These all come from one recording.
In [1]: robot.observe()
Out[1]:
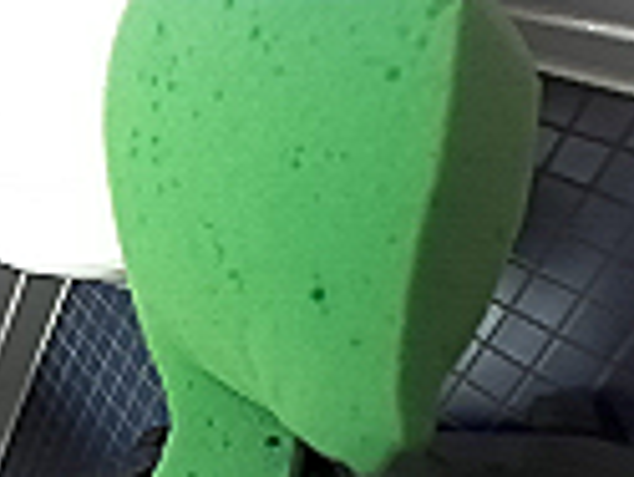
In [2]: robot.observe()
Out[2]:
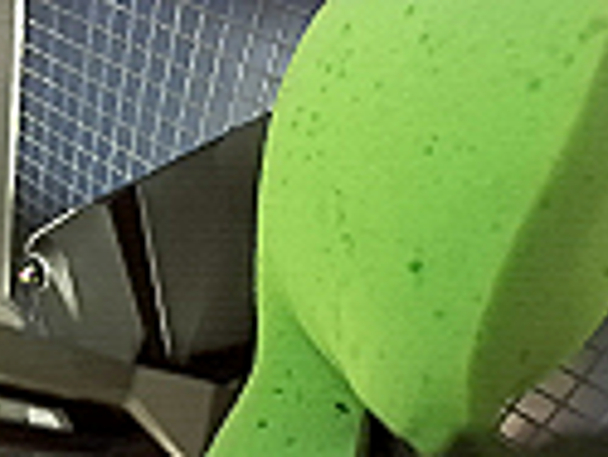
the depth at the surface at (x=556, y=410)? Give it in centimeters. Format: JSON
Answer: {"answer_cm": 61.2}
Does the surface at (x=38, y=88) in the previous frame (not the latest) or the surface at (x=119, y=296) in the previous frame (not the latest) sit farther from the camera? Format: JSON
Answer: {"answer": "surface at (x=119, y=296) in the previous frame (not the latest)"}
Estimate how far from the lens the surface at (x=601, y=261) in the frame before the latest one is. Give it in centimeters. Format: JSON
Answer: {"answer_cm": 51.1}
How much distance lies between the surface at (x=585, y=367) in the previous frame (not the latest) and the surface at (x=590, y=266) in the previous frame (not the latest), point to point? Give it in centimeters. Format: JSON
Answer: {"answer_cm": 11.1}
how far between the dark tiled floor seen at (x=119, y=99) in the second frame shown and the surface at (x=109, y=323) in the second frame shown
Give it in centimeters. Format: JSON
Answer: {"answer_cm": 50.8}
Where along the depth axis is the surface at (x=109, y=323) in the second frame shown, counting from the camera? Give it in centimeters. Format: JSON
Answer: {"answer_cm": 57.9}
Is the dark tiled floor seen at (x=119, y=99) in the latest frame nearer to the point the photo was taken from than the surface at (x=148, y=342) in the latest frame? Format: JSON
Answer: {"answer": false}
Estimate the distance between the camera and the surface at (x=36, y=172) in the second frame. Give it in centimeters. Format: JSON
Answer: {"answer_cm": 109.5}
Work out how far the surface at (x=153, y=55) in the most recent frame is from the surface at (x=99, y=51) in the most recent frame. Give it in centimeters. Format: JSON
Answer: {"answer_cm": 14.6}
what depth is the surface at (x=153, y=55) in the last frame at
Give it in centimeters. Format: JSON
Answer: {"answer_cm": 81.3}
